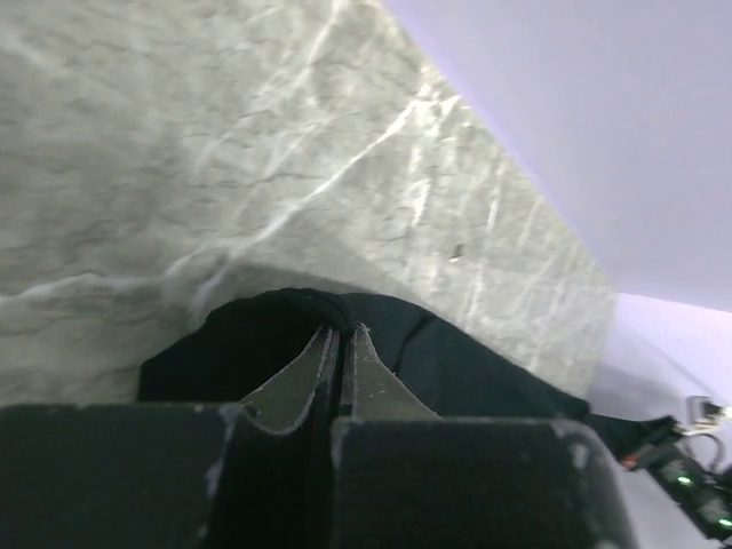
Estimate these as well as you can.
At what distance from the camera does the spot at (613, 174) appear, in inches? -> 12.9 inches
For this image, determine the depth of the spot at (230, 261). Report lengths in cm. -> 17.9 centimetres
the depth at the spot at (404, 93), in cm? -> 24.0 centimetres
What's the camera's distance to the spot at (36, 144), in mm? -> 124 millimetres
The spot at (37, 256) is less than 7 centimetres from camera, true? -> no
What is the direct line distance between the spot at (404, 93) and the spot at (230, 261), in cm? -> 13.4 centimetres
